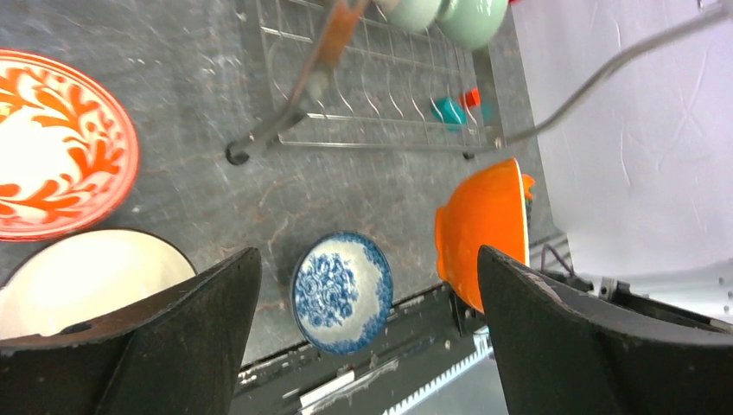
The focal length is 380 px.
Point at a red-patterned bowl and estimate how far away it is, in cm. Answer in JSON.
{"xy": [69, 150], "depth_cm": 26.8}
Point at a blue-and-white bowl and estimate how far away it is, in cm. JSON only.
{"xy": [342, 278], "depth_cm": 41.8}
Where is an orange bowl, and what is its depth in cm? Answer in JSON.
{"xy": [481, 218], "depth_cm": 23.0}
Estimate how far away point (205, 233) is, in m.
0.345
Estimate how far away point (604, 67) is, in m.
0.699
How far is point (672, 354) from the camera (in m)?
0.052
